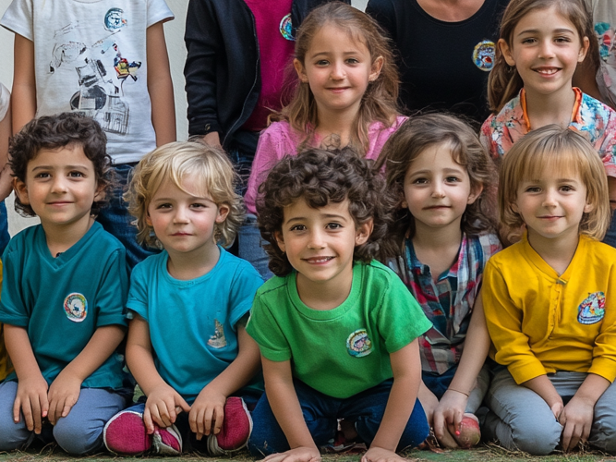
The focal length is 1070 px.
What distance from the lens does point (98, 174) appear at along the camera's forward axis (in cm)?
293

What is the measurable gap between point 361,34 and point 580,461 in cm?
132

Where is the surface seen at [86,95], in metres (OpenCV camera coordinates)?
(-0.67, -0.41, 3.30)

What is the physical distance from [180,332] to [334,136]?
72 centimetres

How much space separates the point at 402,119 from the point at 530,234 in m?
0.57

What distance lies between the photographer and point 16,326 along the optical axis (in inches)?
114

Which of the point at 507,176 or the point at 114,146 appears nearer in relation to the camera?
the point at 507,176

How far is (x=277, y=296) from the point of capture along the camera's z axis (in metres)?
2.56

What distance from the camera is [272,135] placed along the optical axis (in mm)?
3128

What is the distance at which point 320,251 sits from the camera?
2.45m

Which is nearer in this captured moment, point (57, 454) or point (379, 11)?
point (57, 454)

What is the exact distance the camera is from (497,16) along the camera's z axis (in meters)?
3.31

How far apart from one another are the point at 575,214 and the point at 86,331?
1.31 metres

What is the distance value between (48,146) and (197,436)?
84 cm

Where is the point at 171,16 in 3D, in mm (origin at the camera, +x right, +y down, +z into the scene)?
(-430, -678, 3407)

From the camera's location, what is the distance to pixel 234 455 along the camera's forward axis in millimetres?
2692

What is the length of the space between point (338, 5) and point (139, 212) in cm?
86

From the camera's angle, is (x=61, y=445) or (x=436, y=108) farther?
(x=436, y=108)

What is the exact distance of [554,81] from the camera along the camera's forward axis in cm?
293

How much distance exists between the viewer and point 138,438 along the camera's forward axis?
2695mm

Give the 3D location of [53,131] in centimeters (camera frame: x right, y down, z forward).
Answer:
(-66, -26, 287)
